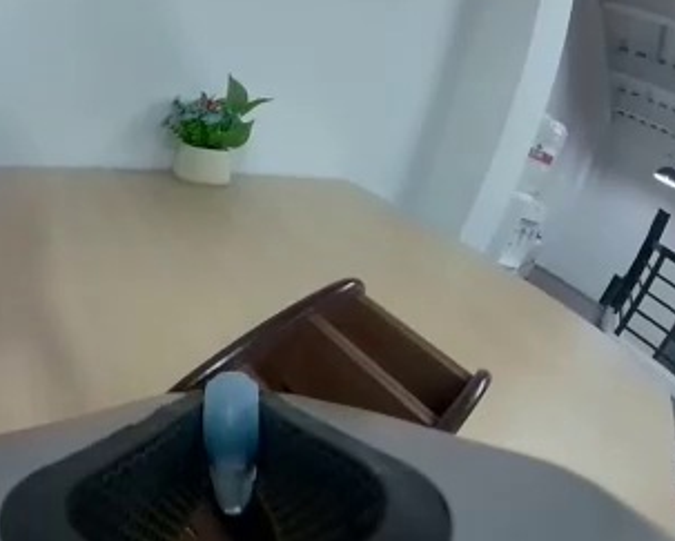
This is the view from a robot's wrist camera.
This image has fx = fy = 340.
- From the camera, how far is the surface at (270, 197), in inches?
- Roughly 27.5 in.
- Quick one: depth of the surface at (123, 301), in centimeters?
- Depth: 28.0 cm.
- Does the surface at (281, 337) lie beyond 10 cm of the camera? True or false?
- true
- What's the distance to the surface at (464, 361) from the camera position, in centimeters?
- Close to 40.9 cm.
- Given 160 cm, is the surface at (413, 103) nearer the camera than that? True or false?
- true
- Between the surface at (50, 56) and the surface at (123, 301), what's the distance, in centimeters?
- That's roughly 48.4 cm.
